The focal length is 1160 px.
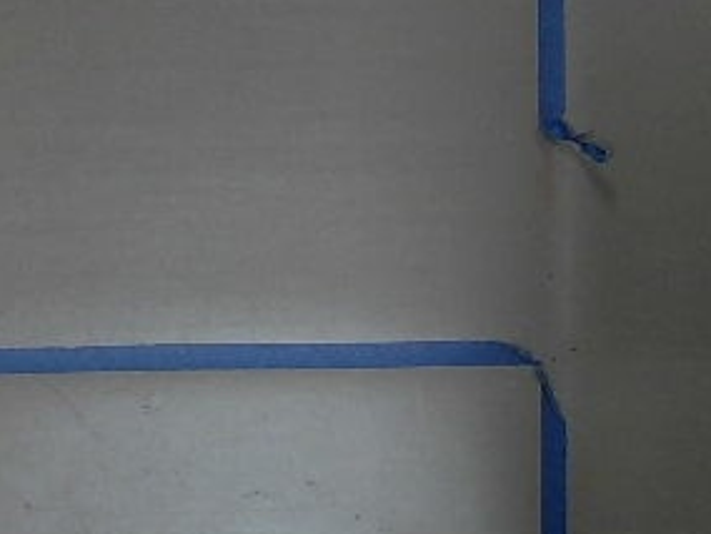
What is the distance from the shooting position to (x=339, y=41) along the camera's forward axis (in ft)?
1.483

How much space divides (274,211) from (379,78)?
0.065 meters

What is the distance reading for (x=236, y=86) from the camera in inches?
17.97

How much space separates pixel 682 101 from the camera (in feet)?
1.440

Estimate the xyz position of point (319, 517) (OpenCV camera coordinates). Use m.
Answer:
(-0.015, 0.099, 0.459)

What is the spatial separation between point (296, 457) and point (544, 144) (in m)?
0.156

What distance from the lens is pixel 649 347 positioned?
1.453ft

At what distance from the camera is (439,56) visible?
0.448 m

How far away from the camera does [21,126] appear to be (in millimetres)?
466

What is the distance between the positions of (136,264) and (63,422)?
69mm

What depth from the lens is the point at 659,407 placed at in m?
0.443

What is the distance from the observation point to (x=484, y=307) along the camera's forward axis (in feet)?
1.475

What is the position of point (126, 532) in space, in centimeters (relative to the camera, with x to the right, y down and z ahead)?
(-9.1, 10.6, 46.7)

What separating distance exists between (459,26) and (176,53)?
0.108 m

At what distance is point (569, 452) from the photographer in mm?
448

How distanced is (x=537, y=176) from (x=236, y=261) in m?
0.121

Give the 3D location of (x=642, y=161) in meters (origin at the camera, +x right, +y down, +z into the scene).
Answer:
(0.110, -0.041, 0.441)
